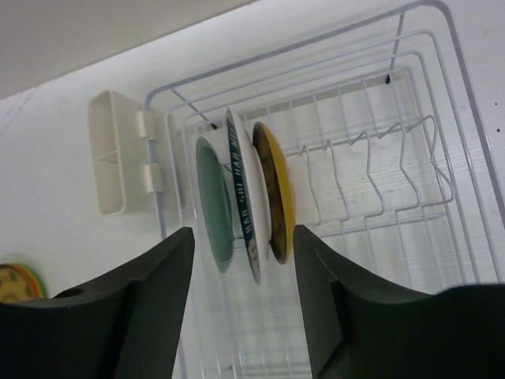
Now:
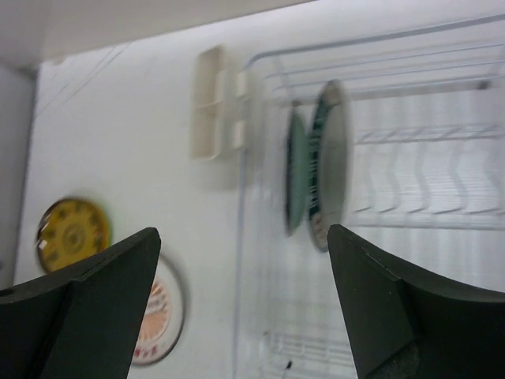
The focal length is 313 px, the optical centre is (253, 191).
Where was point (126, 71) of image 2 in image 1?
[36, 121]
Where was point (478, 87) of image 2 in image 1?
[384, 81]
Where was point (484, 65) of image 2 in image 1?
[382, 61]
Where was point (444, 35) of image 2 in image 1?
[341, 37]
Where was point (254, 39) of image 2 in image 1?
[160, 68]
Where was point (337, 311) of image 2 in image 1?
[294, 331]
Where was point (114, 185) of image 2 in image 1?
[45, 245]
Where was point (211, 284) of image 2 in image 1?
hidden
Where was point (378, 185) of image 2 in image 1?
[308, 195]
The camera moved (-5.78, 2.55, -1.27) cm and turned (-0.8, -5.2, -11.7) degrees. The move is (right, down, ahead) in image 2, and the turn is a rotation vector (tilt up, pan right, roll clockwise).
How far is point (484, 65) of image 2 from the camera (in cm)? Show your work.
Match in image 1: (382, 61)
Lens distortion: small
With the camera's turn undone = (382, 61) rotated by (0.8, 5.2, 11.7) degrees = (443, 83)
Shift in x = 443 − 484 = -41 px
Pixels from centre = 443 − 253 = 190 px
Depth = (focal length × move right − pixels from centre × move ahead) / shift = (313 × (-5.78) − 190 × (-1.27)) / (-41) = (-1809.14 − (-241.3)) / (-41) = -1567.84 / (-41) = 38.2 cm
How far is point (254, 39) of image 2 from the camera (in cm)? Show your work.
Match in image 1: (160, 68)
Lens distortion: small
With the camera's turn undone = (160, 68) rotated by (0.8, 5.2, 11.7) degrees = (216, 52)
Shift in x = 216 − 254 = -38 px
Pixels from centre = 216 − 253 = -37 px
Depth = (focal length × move right − pixels from centre × move ahead) / shift = (313 × (-5.78) − (-37) × (-1.27)) / (-38) = (-1809.14 − 46.99) / (-38) = -1856.13 / (-38) = 48.8 cm
